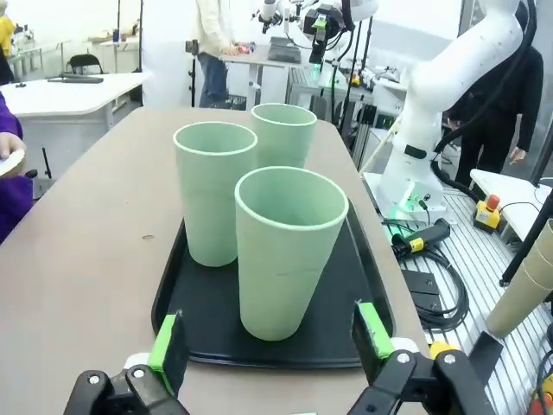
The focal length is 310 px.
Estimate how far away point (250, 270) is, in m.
0.244
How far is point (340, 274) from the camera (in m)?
0.392
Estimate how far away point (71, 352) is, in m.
0.249
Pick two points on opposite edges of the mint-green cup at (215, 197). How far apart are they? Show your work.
Real size ≈ 17.1 cm
Edge pixels: (215, 122), (215, 266)
Size in pixels = 266 − 122 = 144 px
